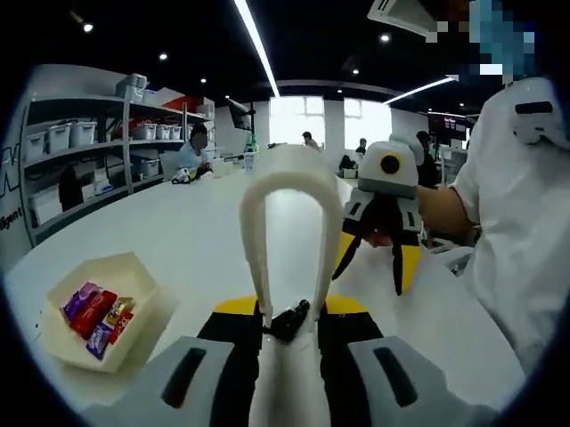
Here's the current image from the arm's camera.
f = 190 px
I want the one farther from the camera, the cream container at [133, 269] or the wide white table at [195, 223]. wide white table
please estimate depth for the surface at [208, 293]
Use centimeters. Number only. 18.8
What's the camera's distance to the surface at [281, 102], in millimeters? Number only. 5070
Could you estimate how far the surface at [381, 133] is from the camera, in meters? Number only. 5.091
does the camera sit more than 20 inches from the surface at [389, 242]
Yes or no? No
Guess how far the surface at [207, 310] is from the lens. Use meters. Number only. 0.162
